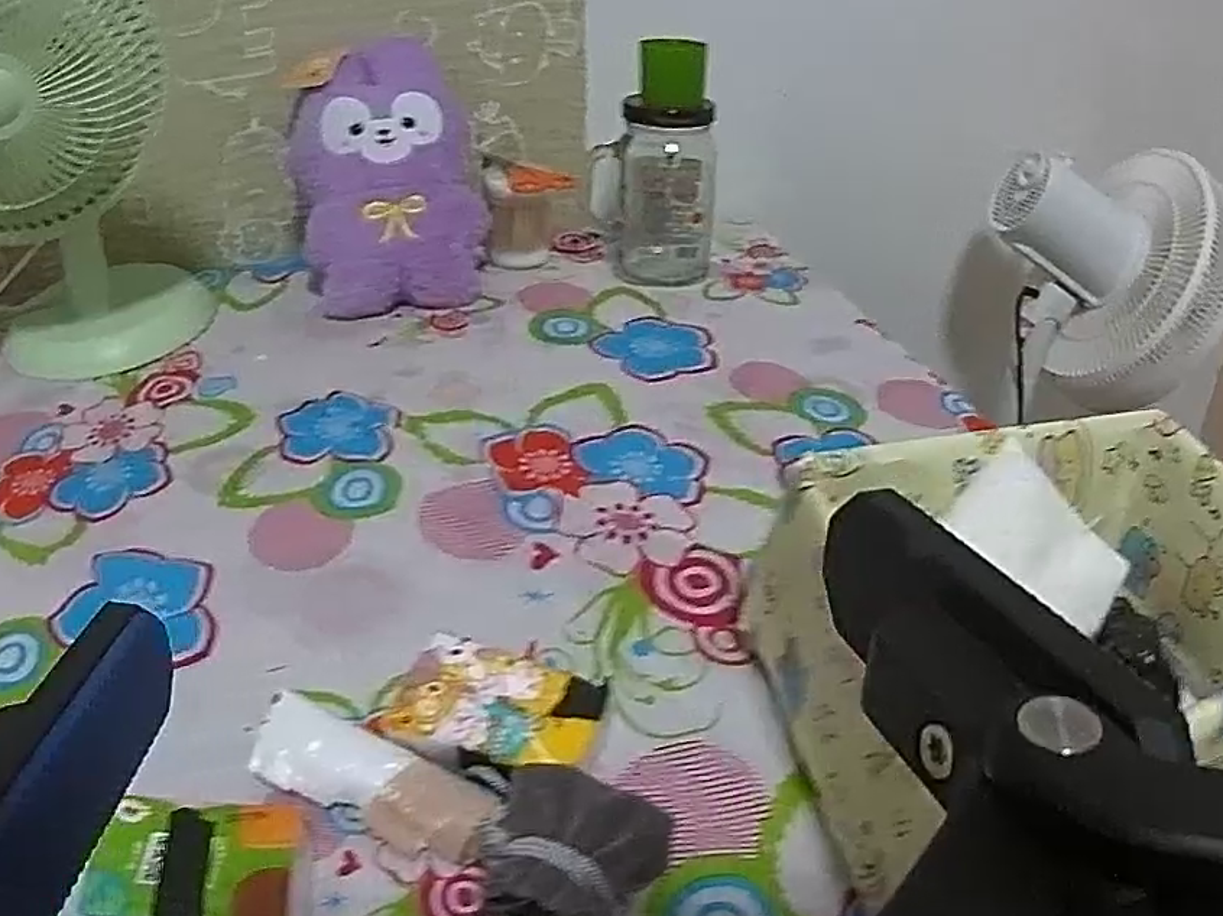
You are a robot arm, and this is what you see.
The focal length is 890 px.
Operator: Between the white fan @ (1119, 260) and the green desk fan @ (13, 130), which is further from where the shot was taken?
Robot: the white fan
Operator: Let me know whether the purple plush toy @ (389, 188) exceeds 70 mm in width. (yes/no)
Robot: yes
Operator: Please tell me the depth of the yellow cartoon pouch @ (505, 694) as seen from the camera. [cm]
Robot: 30.6 cm
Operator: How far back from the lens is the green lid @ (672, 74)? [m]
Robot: 0.621 m
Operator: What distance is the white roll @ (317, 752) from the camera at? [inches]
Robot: 11.2 in
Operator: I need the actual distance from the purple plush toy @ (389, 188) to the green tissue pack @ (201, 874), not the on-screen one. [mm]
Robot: 483 mm
